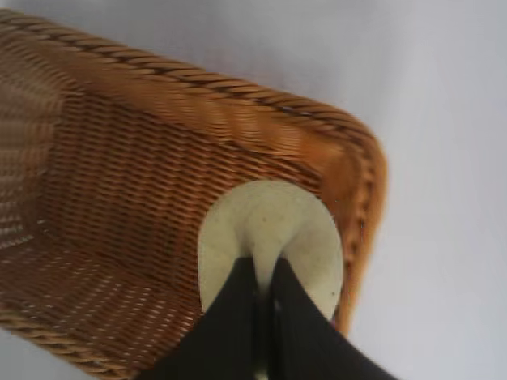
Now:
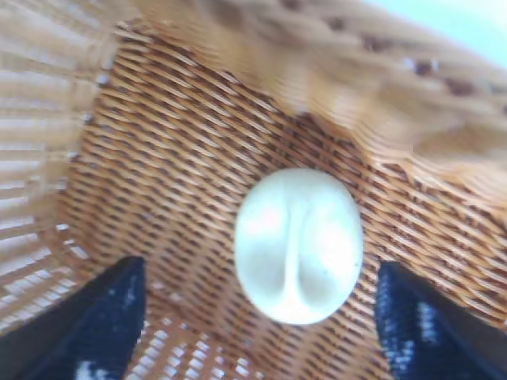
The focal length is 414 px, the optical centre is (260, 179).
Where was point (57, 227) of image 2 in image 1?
[37, 221]
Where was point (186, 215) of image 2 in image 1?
[117, 196]
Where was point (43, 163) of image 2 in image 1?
[24, 178]
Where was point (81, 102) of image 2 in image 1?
[45, 137]
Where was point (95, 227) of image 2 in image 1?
[61, 216]
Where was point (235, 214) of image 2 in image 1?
[147, 190]
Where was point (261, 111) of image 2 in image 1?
[152, 124]
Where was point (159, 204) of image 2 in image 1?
[99, 193]
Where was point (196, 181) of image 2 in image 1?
[120, 174]
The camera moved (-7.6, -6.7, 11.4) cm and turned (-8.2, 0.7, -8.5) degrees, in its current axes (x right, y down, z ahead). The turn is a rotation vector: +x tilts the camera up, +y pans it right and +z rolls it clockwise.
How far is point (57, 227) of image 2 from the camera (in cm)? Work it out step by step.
Same point in image 1: (37, 221)
Lens distortion: small
With the camera's turn undone = (37, 221) rotated by (8.2, -0.7, 8.5) degrees = (31, 128)
Shift in y = 128 - 227 = -99 px
Pixels from centre = 128 - 179 = -51 px
Depth = (focal length × move down - pixels from centre × move ahead) / shift = (414 × (-6.7) - (-51) × 11.4) / (-99) = (-2773.8 - (-581.4)) / (-99) = -2192.4 / (-99) = 22.1 cm
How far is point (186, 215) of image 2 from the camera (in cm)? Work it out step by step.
Same point in image 1: (117, 196)
Lens distortion: small
With the camera's turn undone = (117, 196) rotated by (8.2, -0.7, 8.5) degrees = (114, 115)
Shift in y = 115 - 215 = -100 px
Pixels from centre = 115 - 179 = -64 px
Depth = (focal length × move down - pixels from centre × move ahead) / shift = (414 × (-6.7) - (-64) × 11.4) / (-100) = (-2773.8 - (-729.6)) / (-100) = -2044.2 / (-100) = 20.4 cm
